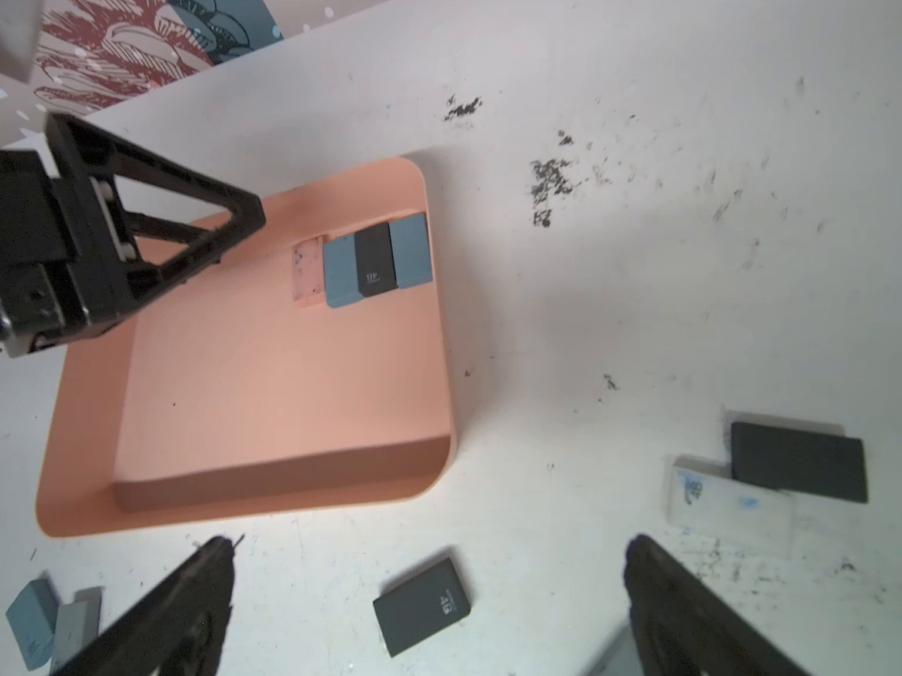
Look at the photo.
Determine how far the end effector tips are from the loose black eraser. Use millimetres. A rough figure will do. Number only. 129
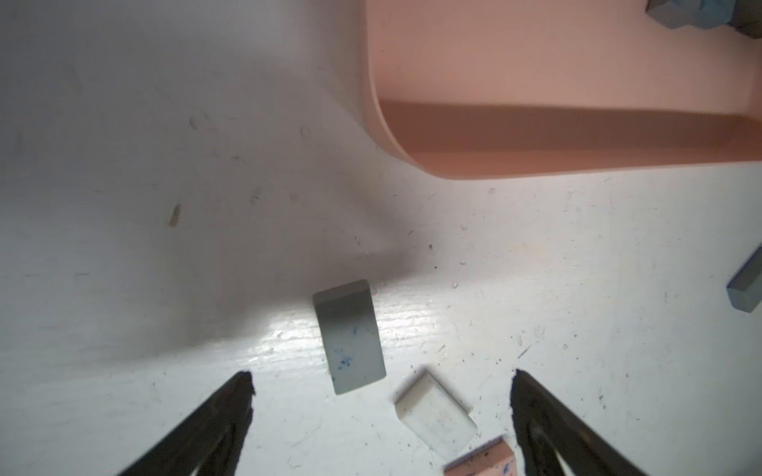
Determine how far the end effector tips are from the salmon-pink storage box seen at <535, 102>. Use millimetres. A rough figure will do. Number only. 135
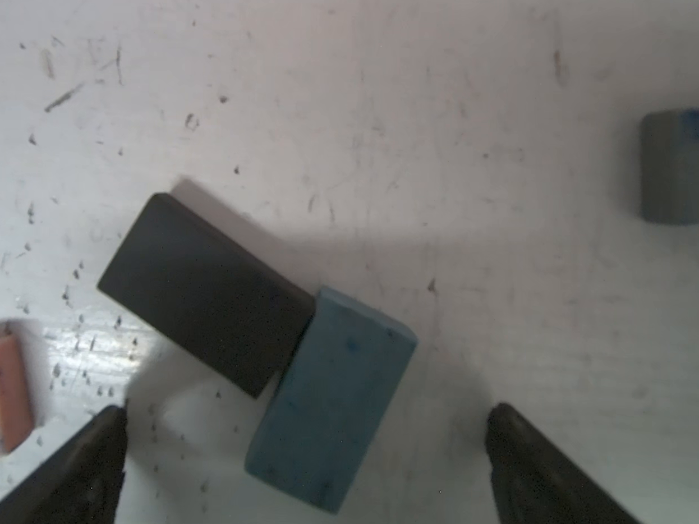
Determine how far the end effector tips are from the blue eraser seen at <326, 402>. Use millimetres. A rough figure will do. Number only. 12
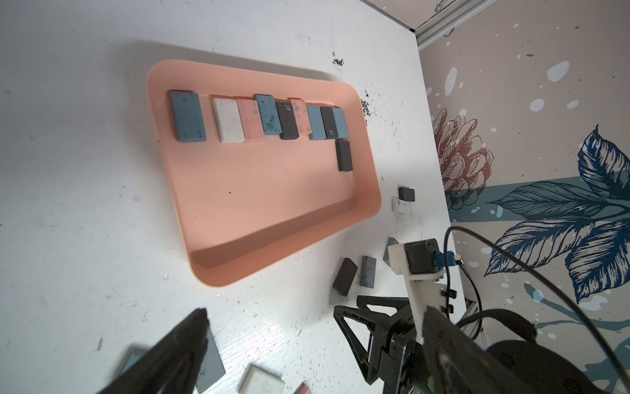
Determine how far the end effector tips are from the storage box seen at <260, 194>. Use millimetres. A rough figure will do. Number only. 184
